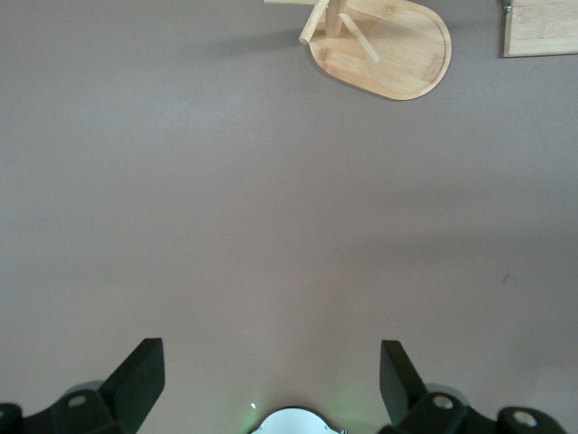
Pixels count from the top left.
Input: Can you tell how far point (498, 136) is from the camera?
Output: Point (498, 136) sits about 0.581 metres away.
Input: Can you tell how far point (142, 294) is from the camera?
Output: Point (142, 294) sits about 0.676 metres away.
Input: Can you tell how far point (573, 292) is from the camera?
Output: Point (573, 292) sits about 0.624 metres away.
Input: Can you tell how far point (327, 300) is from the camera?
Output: Point (327, 300) sits about 0.655 metres away.
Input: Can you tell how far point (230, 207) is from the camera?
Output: Point (230, 207) sits about 0.632 metres away.
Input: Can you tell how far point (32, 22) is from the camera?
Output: Point (32, 22) sits about 0.591 metres away.
